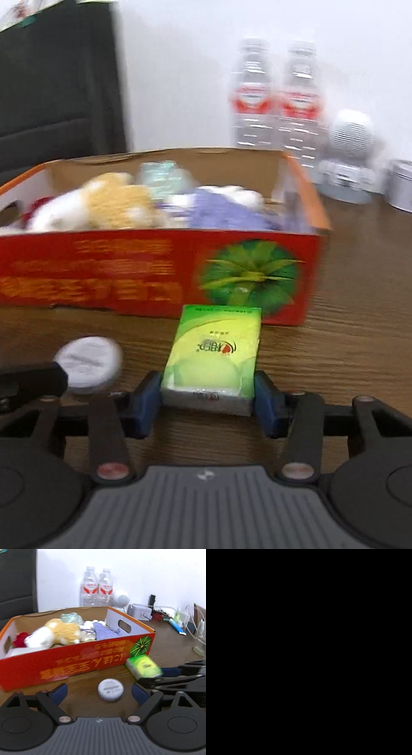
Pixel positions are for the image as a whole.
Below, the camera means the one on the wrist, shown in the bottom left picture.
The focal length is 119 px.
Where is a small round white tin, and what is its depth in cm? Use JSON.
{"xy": [110, 689], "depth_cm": 18.0}
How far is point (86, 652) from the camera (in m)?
0.182
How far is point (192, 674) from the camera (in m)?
0.153
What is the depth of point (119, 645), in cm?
20.3
